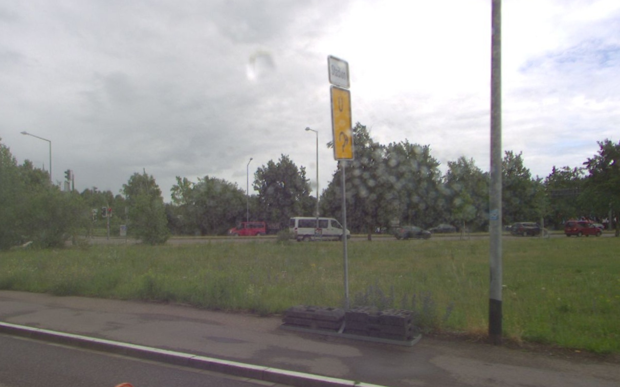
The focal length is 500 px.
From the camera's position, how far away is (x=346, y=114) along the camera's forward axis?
22.3ft

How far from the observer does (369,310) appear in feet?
21.6

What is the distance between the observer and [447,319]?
683cm

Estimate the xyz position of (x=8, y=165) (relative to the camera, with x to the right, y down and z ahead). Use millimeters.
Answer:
(-15725, -1420, 25210)

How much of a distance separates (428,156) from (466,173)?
22.7 feet

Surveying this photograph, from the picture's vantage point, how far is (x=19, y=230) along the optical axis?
2443 cm

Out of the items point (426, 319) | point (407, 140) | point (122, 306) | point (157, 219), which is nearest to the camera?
point (426, 319)

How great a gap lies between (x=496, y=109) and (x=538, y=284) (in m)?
6.66

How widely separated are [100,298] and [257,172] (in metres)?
60.8

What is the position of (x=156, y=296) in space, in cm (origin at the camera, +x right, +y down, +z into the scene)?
(-290, 185, 915)

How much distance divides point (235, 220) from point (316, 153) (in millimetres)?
32061

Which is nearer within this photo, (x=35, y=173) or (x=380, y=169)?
(x=380, y=169)

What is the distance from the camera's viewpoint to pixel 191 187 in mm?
69413

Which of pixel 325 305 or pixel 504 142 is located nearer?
pixel 504 142

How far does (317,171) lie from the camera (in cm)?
4462

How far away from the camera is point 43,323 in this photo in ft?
23.8

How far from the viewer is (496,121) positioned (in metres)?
6.31

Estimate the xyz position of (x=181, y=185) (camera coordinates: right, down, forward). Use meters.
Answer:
(-17.83, -1.02, 68.65)

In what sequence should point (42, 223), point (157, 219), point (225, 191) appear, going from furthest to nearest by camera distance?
point (225, 191) → point (157, 219) → point (42, 223)

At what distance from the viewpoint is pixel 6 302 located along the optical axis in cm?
909

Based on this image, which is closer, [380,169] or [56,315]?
[56,315]

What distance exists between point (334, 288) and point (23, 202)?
72.9 ft

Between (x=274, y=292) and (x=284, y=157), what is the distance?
6102 centimetres
